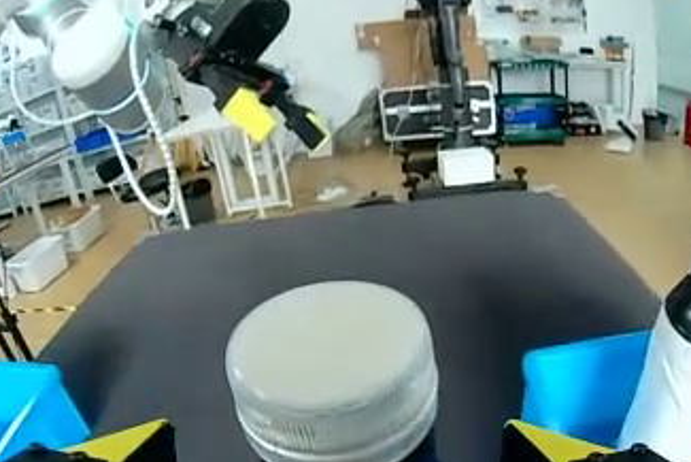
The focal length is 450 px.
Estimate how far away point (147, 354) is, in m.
0.411
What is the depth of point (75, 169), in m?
3.885
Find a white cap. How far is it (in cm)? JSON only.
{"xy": [332, 375], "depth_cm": 7.3}
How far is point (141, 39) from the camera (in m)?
0.396
